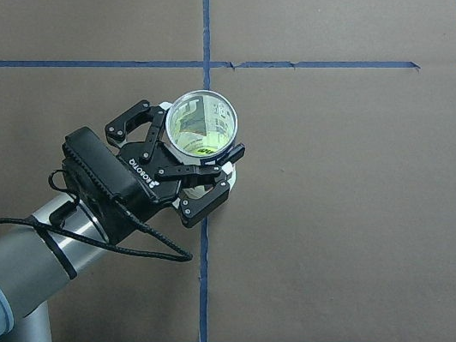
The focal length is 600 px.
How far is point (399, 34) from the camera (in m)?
0.924
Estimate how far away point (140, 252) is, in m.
0.795
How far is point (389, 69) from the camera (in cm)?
89.6
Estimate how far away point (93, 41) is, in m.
0.909
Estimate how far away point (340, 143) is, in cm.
85.5
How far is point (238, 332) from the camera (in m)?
0.763
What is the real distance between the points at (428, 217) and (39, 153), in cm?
54.8
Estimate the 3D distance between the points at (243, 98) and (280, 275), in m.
0.260
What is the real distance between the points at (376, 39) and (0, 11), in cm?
58.2
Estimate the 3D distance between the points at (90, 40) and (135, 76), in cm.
9.3
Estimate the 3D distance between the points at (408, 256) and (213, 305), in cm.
26.7
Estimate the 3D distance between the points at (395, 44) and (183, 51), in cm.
32.3
